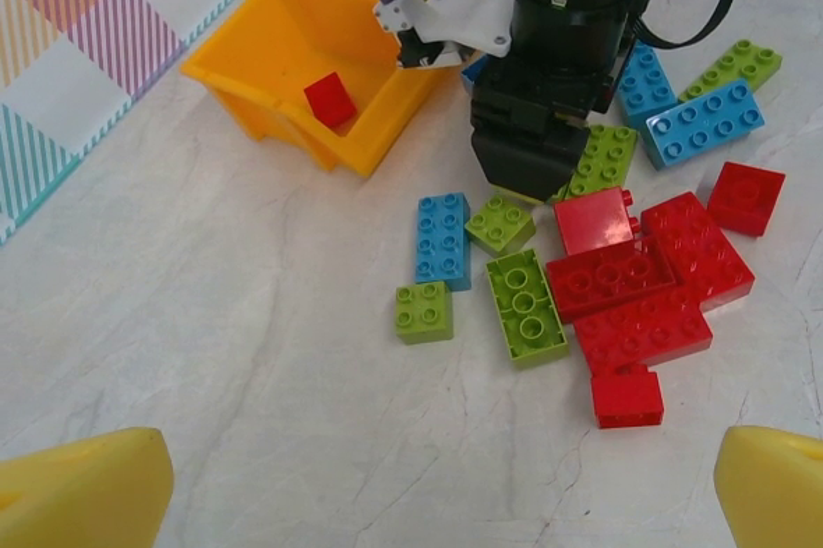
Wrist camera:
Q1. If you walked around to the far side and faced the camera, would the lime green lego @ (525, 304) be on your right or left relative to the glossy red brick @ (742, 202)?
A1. right

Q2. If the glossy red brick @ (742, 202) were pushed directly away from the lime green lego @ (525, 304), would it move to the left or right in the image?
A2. right

